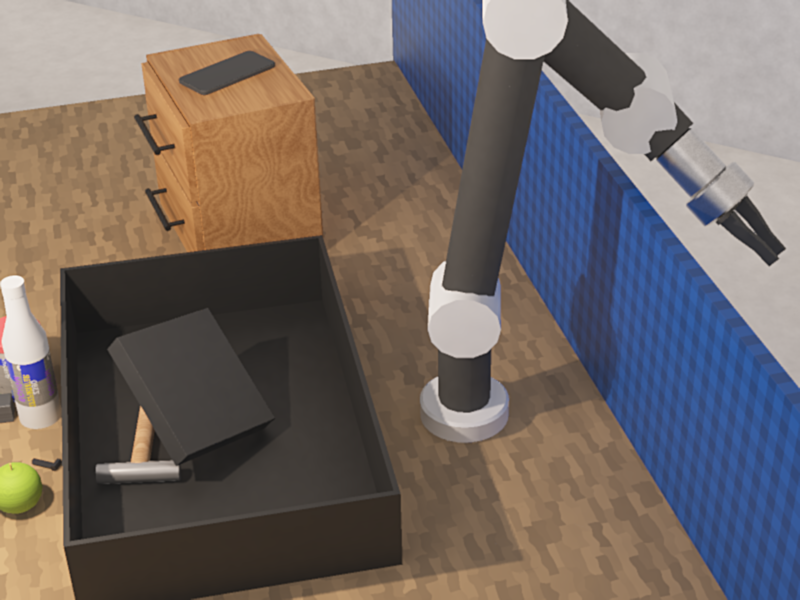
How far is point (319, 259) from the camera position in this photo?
2.190m

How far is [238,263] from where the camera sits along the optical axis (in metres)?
2.164

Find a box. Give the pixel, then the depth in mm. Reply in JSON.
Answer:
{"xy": [190, 385], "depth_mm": 1904}

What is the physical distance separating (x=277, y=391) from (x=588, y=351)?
45.7cm

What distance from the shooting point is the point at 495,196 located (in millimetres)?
1746

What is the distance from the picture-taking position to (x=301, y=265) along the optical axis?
219.0 cm

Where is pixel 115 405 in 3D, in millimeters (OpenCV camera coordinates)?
(-411, 152, 2027)

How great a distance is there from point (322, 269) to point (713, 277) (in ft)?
5.659

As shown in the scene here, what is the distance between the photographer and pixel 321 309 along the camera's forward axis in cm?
221.4

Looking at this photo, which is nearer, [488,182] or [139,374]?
[488,182]

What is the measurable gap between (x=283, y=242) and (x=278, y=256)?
0.026 m

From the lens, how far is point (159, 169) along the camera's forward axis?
2408 mm

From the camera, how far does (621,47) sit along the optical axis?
419.3cm

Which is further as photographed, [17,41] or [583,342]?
[17,41]

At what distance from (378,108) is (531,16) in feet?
3.961

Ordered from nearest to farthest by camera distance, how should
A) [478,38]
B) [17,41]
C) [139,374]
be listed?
[139,374] → [478,38] → [17,41]

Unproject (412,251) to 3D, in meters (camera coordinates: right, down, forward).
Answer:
(0.021, -0.081, 2.351)

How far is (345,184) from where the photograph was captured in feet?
8.329

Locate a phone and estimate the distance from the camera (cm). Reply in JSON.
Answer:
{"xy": [226, 72], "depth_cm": 225.2}
